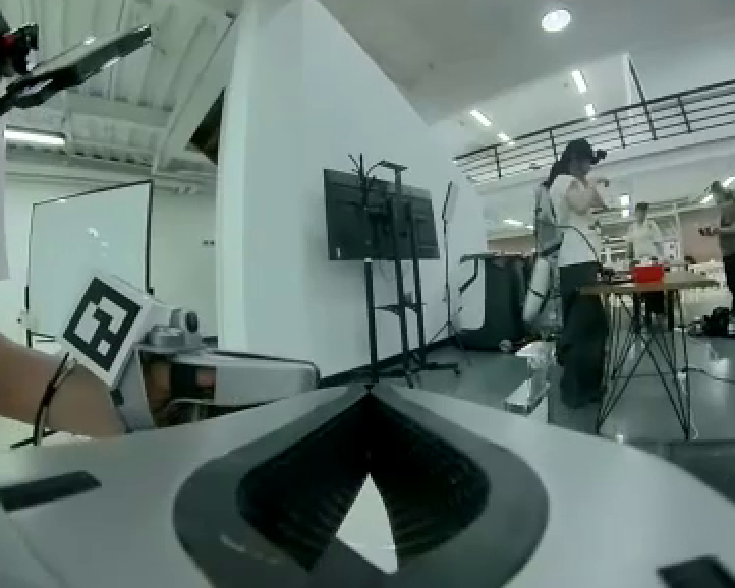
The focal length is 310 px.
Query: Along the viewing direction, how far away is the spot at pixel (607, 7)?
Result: 3.07 m
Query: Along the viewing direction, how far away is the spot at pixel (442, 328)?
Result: 3.26 m
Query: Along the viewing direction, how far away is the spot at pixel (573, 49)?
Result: 3.99 m
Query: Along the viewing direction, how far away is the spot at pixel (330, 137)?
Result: 2.24 m
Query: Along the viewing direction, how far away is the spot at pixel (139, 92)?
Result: 1.93 m
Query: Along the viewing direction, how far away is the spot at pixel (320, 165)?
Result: 2.16 m
